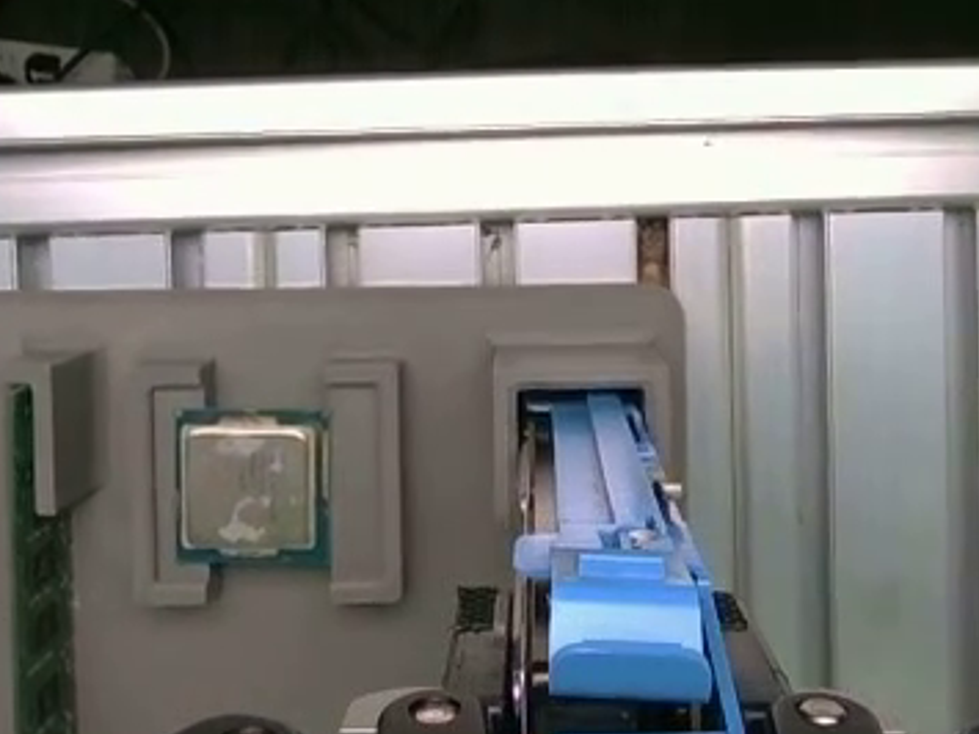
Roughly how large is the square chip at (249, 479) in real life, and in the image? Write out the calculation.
Actual size ≈ 3.6 cm
Edges: (248, 413), (252, 559)
Apparent size = √((252 − 248)² + (559 − 413)²) = 146 px
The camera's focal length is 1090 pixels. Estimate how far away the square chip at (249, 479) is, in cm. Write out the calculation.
Depth = focal length × actual size / apparent size = 1090 × 3.6 / 146 = 26.9 cm
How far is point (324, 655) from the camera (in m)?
0.275
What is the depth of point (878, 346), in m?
0.283
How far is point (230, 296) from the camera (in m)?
0.273
